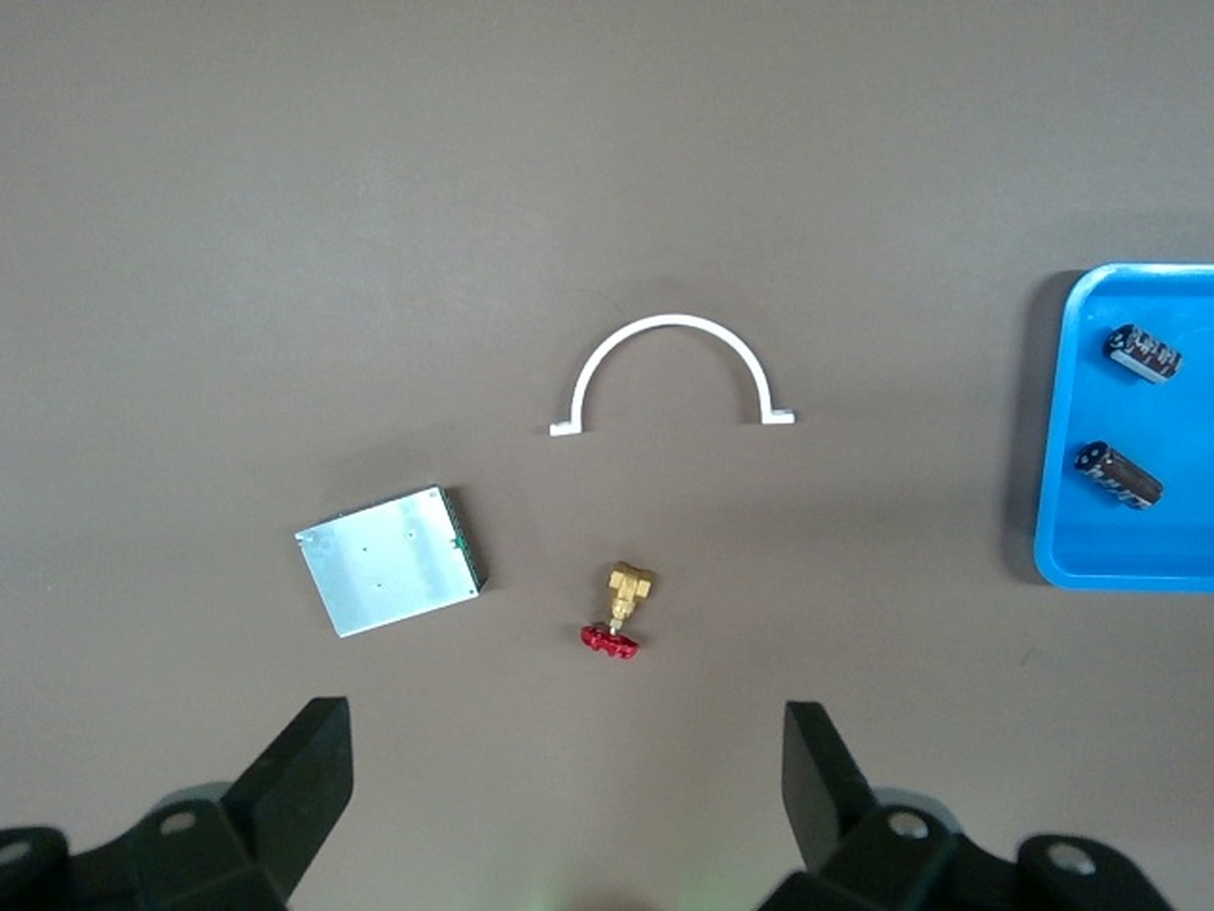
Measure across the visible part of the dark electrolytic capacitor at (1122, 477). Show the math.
Actual size ~ 6.9 cm
Edge pixels: (1082, 448), (1155, 502)
Size in pixels = sqrt((1155 - 1082)**2 + (502 - 448)**2) = 91 px
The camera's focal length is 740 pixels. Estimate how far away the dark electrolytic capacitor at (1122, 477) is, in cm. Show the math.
Depth = focal length * actual size / size in pixels = 740 * 6.9 / 91 = 56.1 cm
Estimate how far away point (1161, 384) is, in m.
0.598
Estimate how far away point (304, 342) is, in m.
0.618
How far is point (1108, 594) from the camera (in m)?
0.636
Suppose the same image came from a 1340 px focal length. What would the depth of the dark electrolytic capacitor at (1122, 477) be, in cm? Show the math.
Depth = focal length * actual size / size in pixels = 1340 * 6.9 / 91 = 101.6 cm
